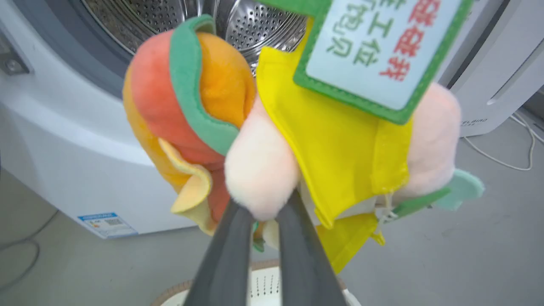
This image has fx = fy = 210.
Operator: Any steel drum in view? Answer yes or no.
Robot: yes
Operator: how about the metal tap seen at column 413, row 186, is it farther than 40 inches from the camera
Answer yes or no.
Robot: can't see any metal tap
